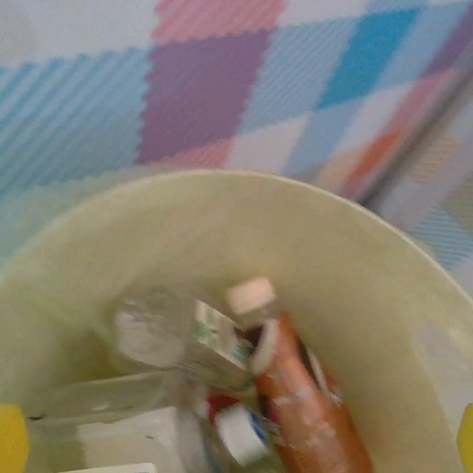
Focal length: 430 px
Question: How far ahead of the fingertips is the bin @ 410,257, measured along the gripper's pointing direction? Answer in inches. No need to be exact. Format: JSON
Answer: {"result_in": 6}

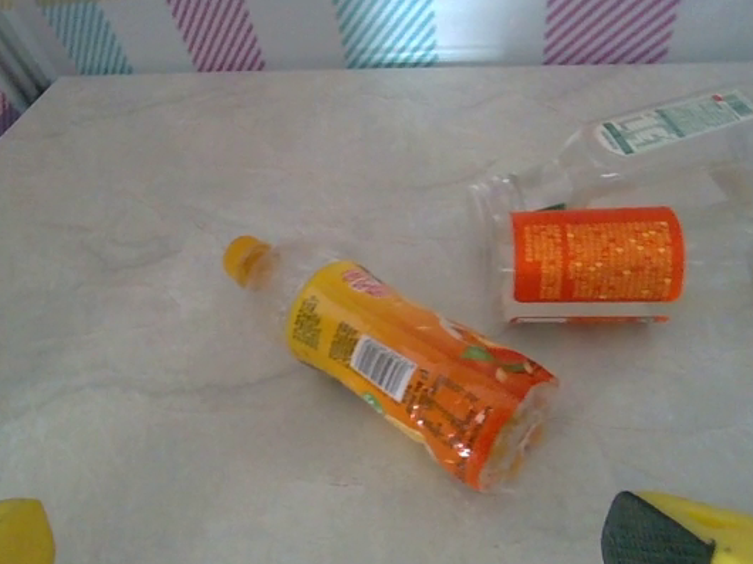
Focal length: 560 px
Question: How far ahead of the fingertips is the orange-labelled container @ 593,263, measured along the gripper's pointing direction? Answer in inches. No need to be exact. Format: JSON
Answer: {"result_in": 7}

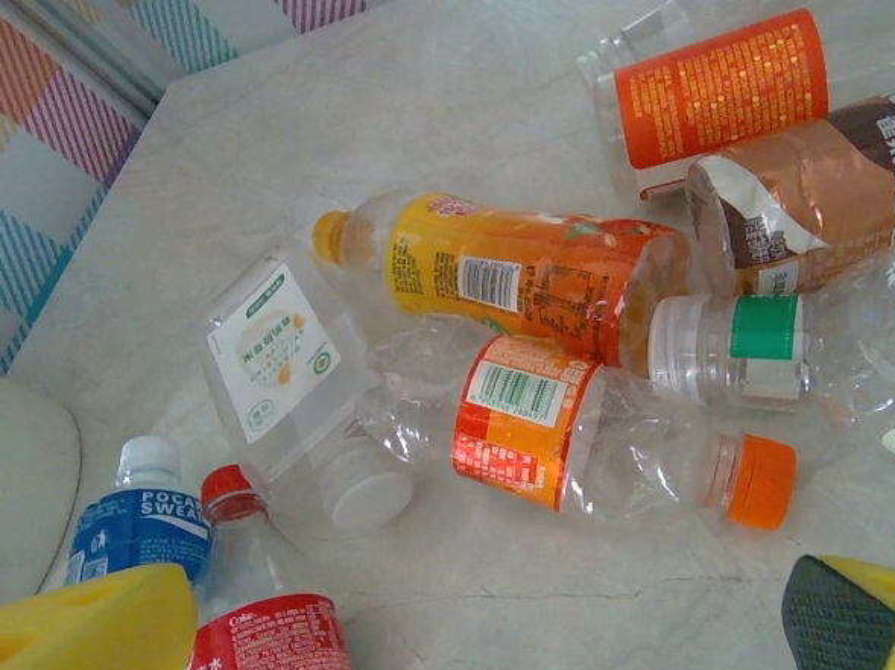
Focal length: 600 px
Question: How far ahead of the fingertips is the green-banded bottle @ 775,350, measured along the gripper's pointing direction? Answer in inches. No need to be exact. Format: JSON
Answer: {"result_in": 4}

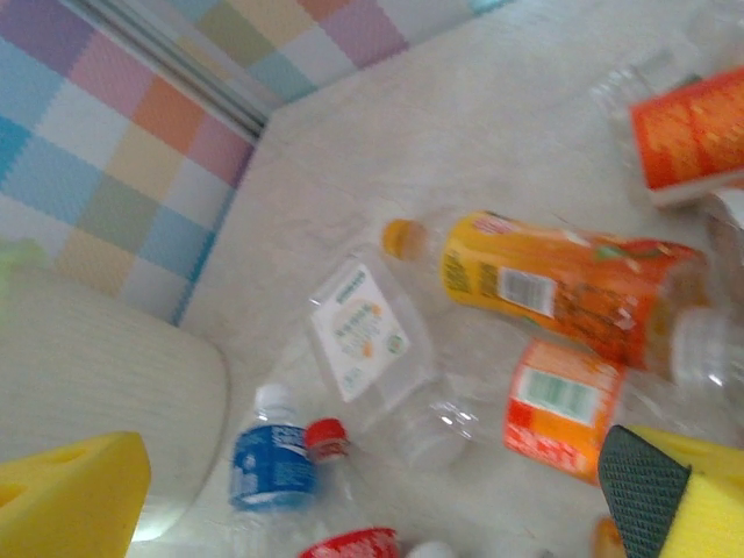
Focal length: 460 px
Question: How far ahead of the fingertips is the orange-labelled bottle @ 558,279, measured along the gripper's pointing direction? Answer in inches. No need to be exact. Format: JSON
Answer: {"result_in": 5}

